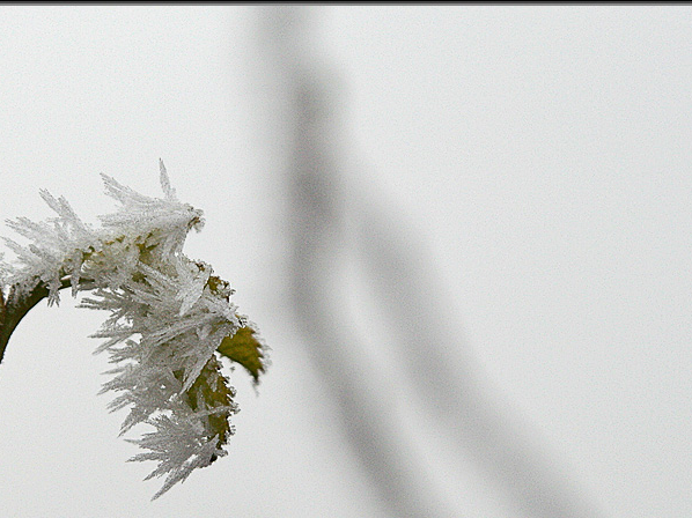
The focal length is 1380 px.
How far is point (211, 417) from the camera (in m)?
0.101
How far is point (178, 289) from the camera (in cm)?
9.8
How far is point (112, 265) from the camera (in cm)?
9.8
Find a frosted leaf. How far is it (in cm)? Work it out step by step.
Pixel: (148, 317)
Opposite edges: (49, 194), (220, 456)
Size in pixels = √((220 - 49)² + (456 - 194)²) = 313 px
True size ≈ 2.3 cm
Depth = focal length × true size / size in pixels = 1380 × 2.3 / 313 = 10.1 cm
